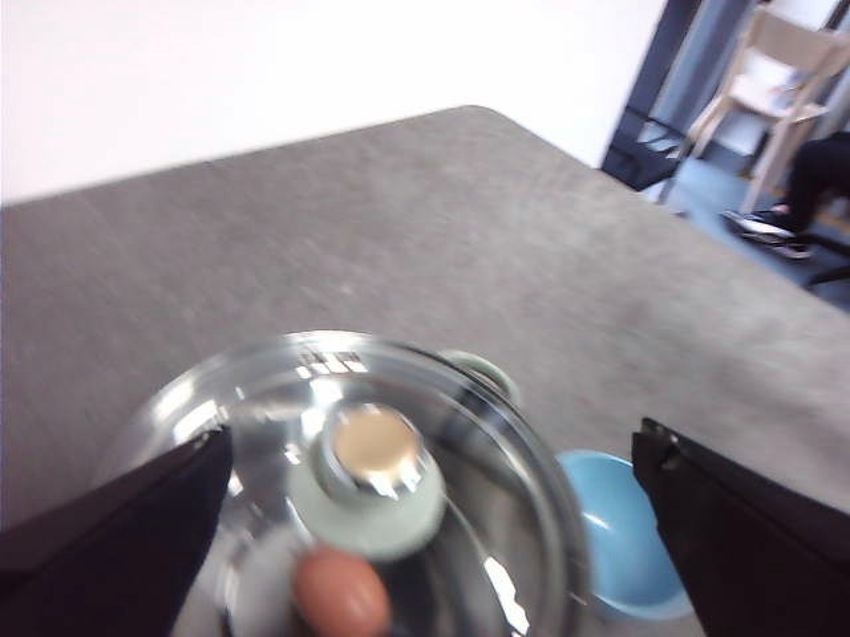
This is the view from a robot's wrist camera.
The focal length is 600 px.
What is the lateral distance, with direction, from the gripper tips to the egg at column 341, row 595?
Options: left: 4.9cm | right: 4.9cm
left: 4.9cm
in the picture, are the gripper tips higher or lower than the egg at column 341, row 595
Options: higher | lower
higher
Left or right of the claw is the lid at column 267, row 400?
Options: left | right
left
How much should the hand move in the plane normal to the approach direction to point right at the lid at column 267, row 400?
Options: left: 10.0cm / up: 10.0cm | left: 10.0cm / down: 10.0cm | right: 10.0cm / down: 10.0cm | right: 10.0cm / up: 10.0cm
left: 10.0cm / down: 10.0cm
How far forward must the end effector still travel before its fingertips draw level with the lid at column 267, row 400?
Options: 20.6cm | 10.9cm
20.6cm
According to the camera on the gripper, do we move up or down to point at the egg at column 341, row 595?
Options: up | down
down
